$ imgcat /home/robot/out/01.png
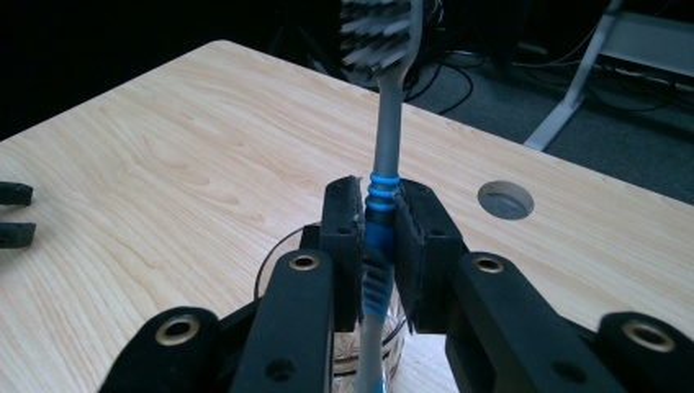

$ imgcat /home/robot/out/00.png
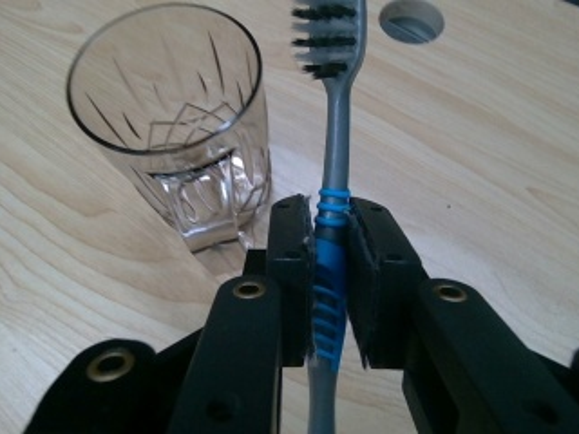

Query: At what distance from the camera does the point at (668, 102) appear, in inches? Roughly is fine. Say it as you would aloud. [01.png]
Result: Fifty-eight inches.
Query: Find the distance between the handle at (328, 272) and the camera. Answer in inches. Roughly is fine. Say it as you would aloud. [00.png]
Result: Four inches.
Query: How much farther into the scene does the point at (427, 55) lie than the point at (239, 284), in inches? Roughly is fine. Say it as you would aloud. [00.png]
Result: Eight inches.
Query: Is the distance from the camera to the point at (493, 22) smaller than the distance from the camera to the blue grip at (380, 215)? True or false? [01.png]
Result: False.
